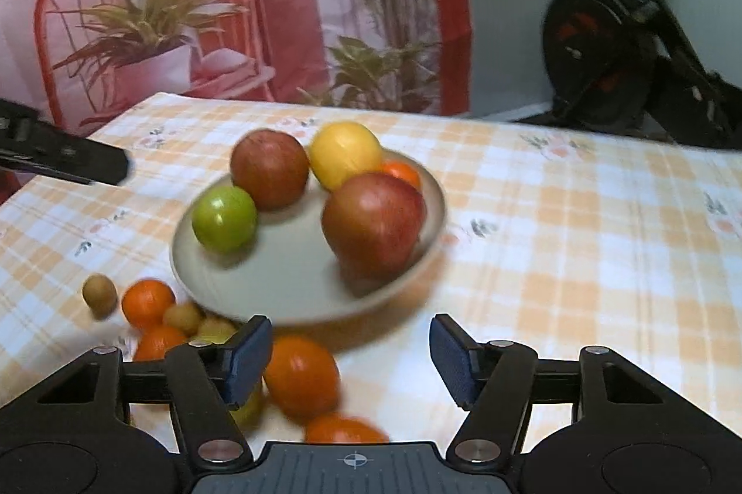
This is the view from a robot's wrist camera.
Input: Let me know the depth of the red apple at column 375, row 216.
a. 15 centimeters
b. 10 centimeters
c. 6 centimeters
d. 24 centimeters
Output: d
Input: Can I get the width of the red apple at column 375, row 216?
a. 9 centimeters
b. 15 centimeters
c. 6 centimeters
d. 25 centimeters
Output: c
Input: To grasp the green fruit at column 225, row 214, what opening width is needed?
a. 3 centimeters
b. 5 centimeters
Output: b
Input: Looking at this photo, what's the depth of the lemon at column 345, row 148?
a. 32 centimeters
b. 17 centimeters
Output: a
